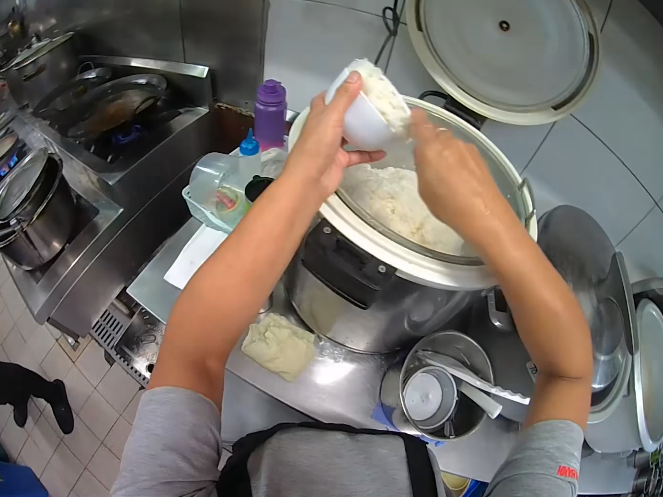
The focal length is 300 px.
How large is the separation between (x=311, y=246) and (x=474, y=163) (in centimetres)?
17.0

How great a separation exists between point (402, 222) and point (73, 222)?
2.913 ft

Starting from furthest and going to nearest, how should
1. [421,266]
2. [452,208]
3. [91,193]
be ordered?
[91,193] > [421,266] > [452,208]

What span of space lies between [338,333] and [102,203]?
0.78 meters

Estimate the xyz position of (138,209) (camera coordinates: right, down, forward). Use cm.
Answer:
(-57.5, -11.9, 73.8)

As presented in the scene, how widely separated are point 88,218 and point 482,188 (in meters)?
0.94

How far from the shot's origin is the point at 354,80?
24.9cm

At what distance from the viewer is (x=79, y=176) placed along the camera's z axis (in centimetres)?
70.6

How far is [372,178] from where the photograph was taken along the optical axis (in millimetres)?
476

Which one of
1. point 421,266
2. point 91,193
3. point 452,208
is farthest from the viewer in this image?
point 91,193

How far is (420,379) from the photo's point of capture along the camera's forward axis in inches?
18.55

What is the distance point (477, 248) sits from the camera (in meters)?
0.23

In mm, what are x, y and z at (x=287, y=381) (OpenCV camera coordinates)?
(-78, 244, 497)

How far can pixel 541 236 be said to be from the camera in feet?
1.41

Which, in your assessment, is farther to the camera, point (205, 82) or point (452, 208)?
point (205, 82)

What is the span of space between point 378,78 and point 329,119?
3.04 inches

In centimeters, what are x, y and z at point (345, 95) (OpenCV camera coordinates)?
(1.5, -14.3, 24.9)

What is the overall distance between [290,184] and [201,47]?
79.5 cm

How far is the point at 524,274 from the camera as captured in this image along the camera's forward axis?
0.21 metres

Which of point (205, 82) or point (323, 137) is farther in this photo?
point (205, 82)

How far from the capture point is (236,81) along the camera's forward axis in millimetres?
758

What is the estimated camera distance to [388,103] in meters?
0.27

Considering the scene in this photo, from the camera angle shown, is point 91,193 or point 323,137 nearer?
point 323,137
